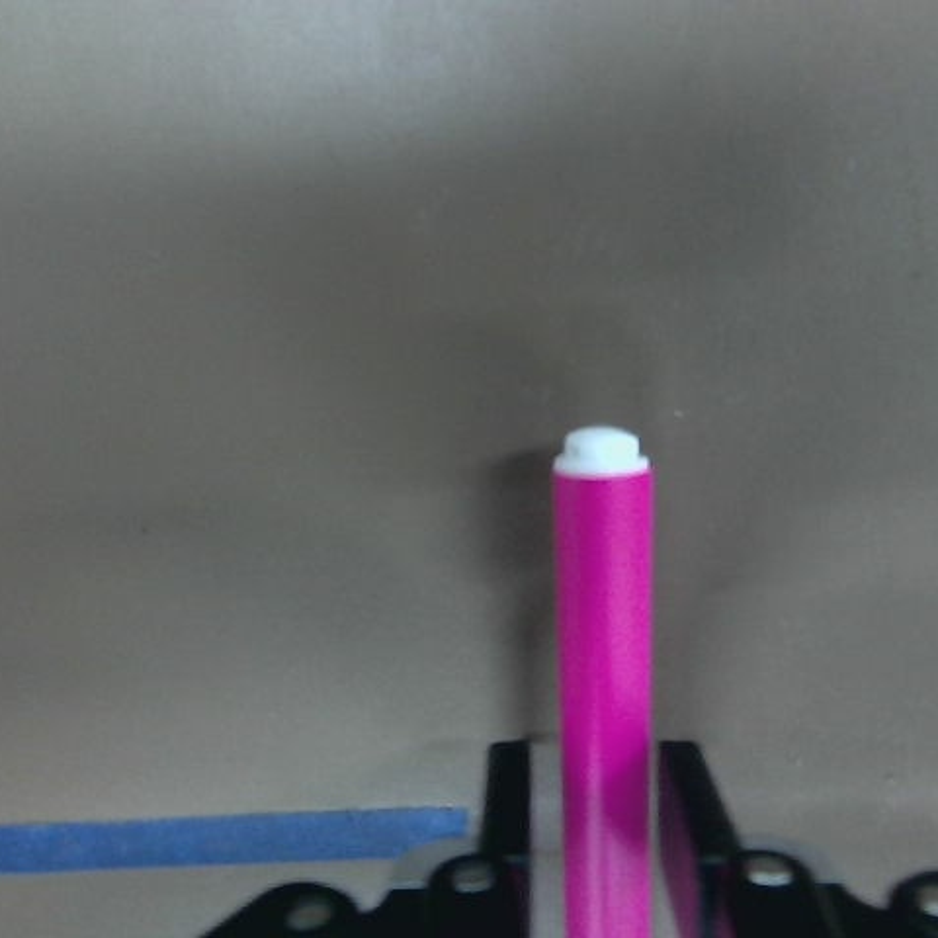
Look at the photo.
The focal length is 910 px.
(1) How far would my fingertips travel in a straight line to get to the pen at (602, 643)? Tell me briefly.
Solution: About 0.035 m from the pen at (602, 643).
